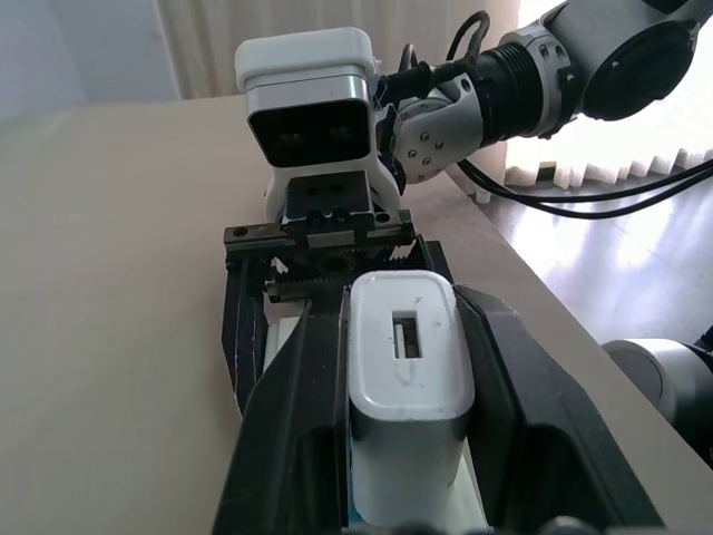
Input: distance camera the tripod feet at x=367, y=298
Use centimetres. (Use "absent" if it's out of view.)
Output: absent
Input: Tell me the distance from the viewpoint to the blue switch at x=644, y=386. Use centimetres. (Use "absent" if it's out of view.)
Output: absent
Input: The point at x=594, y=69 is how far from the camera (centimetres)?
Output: 24.8 cm
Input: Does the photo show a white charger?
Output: Yes
